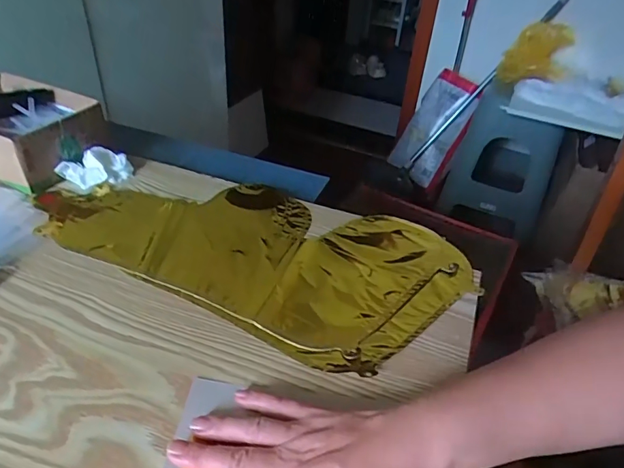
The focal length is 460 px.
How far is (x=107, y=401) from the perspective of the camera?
0.336 metres

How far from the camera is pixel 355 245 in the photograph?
0.493 meters

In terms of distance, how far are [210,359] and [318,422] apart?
0.112 meters

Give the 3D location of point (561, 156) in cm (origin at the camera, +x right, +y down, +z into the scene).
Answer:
(98.9, -30.9, 182.3)

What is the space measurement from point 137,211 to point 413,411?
1.224ft

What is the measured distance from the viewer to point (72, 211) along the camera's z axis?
0.509m

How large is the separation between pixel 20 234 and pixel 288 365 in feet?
1.059

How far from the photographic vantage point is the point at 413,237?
50.8 cm

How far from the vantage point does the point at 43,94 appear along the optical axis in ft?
1.964

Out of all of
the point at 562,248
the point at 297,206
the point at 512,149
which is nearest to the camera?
the point at 297,206

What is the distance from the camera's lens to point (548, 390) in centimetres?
28.7

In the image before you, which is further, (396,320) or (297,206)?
(297,206)

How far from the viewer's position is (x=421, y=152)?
2.021 metres

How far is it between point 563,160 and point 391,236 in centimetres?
163.5

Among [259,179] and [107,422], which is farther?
[259,179]

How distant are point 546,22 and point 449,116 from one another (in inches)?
25.76

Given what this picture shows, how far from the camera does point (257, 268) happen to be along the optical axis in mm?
463

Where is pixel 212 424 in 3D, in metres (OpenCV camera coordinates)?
(-0.067, 0.130, 0.312)

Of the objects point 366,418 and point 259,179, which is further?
point 259,179

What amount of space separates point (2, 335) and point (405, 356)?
0.332m

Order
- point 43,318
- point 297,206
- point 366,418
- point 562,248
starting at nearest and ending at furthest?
point 366,418 < point 43,318 < point 297,206 < point 562,248

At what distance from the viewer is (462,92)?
2.262 metres

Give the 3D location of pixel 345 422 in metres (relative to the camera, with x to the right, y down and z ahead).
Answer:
(0.021, 0.123, 0.298)
